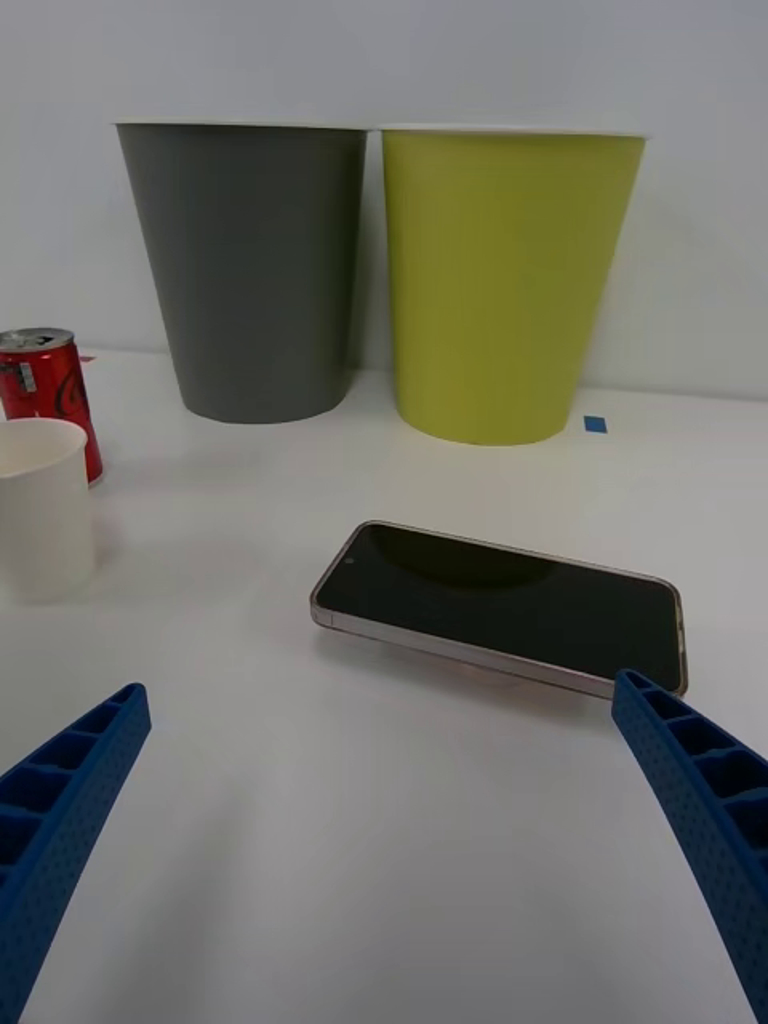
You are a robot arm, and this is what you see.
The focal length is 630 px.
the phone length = 16.3 cm
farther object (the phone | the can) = The can
